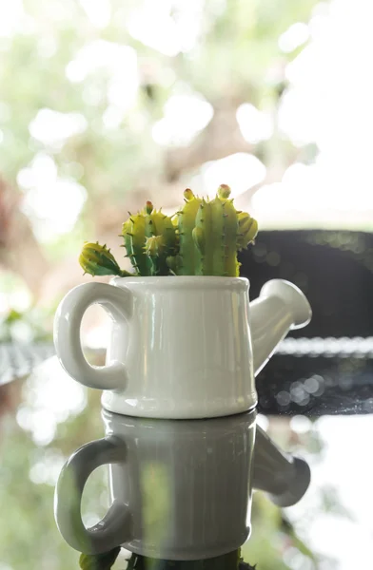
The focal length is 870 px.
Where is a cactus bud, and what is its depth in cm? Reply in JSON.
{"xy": [99, 260], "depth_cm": 47.5}
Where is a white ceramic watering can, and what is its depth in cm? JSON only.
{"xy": [180, 341], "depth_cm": 44.8}
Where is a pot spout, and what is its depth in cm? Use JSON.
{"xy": [275, 317], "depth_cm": 52.6}
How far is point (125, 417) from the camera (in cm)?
46.2
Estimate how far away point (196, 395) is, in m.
0.45
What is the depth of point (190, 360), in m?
0.45
